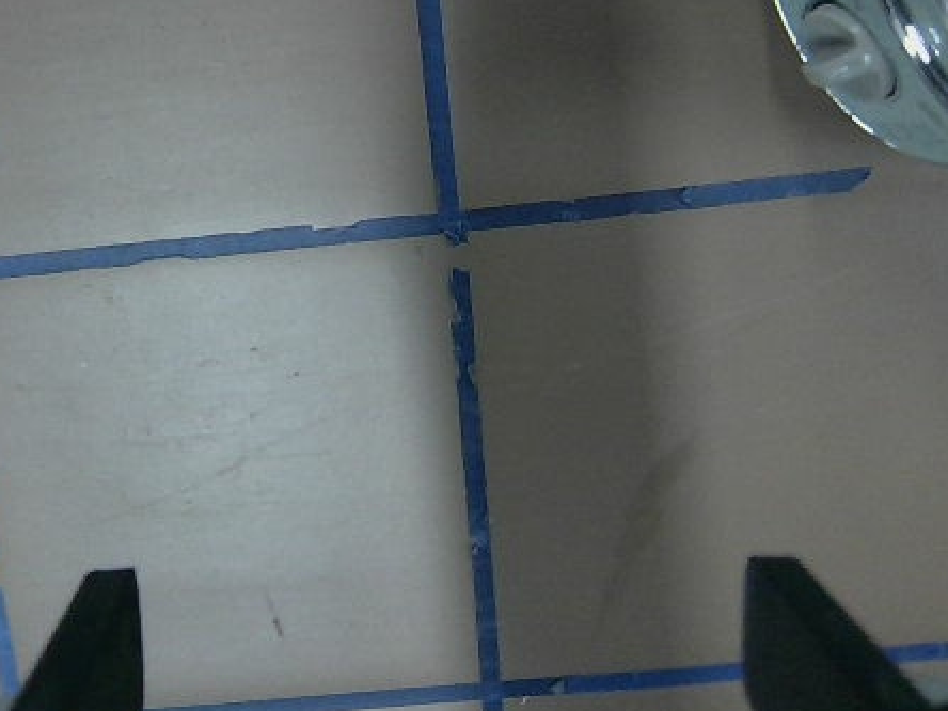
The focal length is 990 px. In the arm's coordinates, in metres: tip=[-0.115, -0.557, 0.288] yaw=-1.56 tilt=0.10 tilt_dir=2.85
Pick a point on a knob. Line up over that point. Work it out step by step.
Knob: at (848, 65)
Spot straight below the gripper: (404, 234)
Error right in the picture ≈ 0.153 m
Error up in the picture ≈ 0.076 m
Picture right, in the arm's axes = (cos(yaw), sin(yaw)) = (cos(-1.56), sin(-1.56)) = (0.011, -1.000)
Picture up, in the arm's axes = (-sin(yaw), cos(yaw)) = (1.000, 0.011)
Move = error right · picture right + error up · picture up = 0.153 · (0.011, -1.000) + 0.076 · (1.000, 0.011) = (0.078, -0.152) m
Goal = tip + move = (-0.115, -0.557) + (0.078, -0.152) = (-0.037, -0.709) m
Distance to move = √(0.078² + (-0.152)²) = 0.171 m
Already lined up (within 0.02 m)? 0.171 ≥ 0.02, so no
